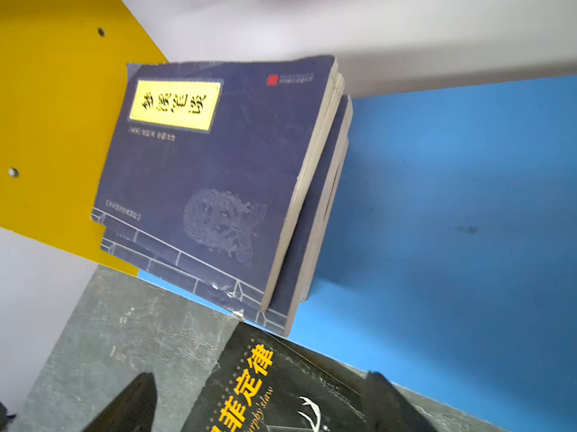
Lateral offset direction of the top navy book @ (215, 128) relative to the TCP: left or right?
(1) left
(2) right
(1) left
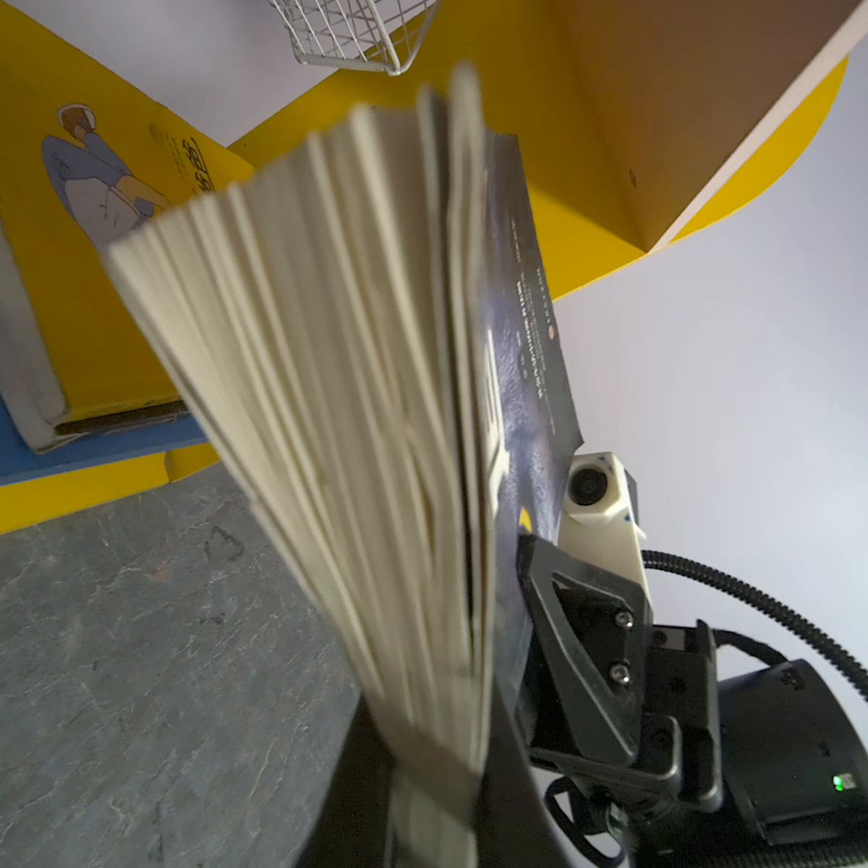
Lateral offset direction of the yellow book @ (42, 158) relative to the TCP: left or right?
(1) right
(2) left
(2) left
